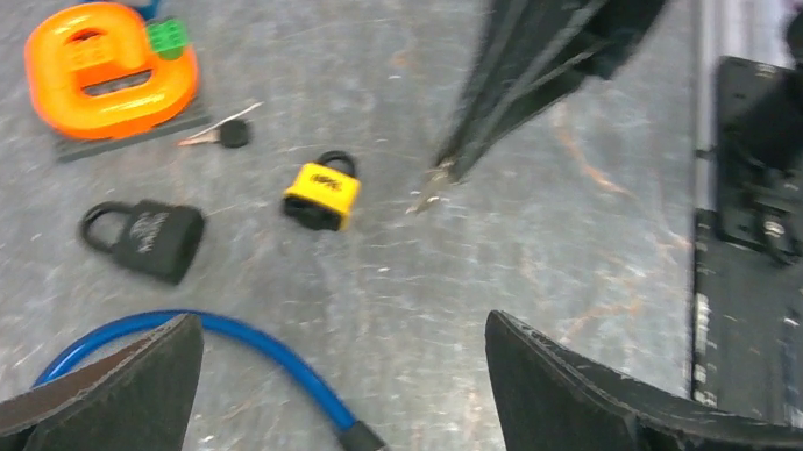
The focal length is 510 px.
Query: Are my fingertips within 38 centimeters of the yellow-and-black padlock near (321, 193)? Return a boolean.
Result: true
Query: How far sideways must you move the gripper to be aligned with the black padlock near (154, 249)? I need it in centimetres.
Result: left: 13.1 centimeters
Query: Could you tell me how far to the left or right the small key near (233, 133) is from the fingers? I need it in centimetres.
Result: left: 9.2 centimeters
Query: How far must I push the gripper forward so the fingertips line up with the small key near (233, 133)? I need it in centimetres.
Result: about 26.6 centimeters
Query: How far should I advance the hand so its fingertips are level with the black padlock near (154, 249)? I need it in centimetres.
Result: about 14.7 centimeters
